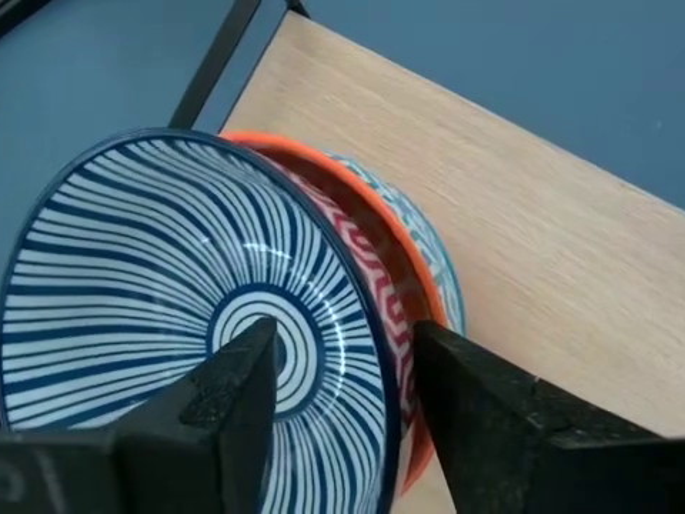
(1) Who's closer to the camera, the spot at x=444, y=349 or the spot at x=119, y=216?
Solution: spot at x=444, y=349
(2) How far is the spot at x=552, y=360 from where the picture was taken (cm)? Just the number.
Solution: 19.2
(3) how far the blue-and-white striped bowl at x=186, y=329 from the spot at x=120, y=40
Use cm. Just the number.
Solution: 42.1
